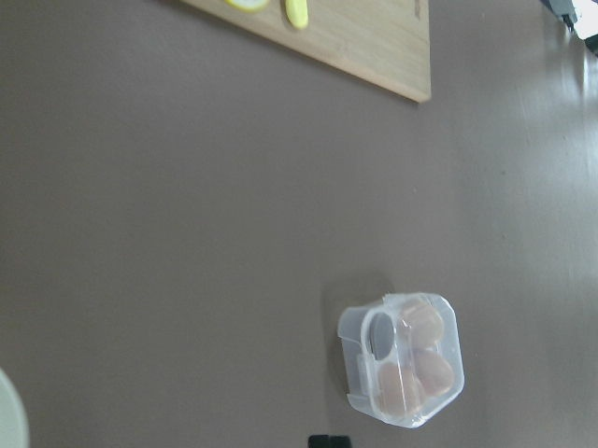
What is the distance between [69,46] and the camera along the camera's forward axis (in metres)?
0.267

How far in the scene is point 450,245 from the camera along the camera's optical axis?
20.82 inches

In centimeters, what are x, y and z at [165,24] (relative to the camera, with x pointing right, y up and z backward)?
(-9.5, 14.4, -30.9)

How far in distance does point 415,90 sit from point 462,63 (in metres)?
0.154

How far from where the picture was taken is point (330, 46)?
15.49 inches

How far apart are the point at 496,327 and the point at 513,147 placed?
0.903 ft

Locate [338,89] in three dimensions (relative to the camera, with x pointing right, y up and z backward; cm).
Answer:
(3.8, 13.4, -42.2)

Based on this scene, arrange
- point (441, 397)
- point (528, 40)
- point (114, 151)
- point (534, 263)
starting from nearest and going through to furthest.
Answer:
point (114, 151)
point (441, 397)
point (534, 263)
point (528, 40)

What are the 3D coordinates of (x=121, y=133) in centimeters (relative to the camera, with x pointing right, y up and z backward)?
(-11.6, 6.1, -28.3)

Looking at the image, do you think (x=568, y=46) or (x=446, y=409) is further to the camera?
(x=568, y=46)

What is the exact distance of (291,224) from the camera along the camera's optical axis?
1.214 feet

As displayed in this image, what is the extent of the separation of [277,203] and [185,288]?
4.17 inches

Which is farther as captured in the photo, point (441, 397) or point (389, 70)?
point (389, 70)

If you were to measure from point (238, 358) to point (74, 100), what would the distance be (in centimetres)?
20.8

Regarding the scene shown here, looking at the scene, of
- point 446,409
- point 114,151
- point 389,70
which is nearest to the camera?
point 114,151

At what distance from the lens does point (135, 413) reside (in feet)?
0.898

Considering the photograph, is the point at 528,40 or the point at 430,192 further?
the point at 528,40

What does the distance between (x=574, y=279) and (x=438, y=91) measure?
0.481 metres

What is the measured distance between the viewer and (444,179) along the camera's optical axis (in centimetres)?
53.1

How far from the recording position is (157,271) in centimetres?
29.1

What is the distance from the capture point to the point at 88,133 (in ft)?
0.885

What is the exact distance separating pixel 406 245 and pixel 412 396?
161 millimetres

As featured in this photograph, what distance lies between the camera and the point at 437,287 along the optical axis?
19.77 inches
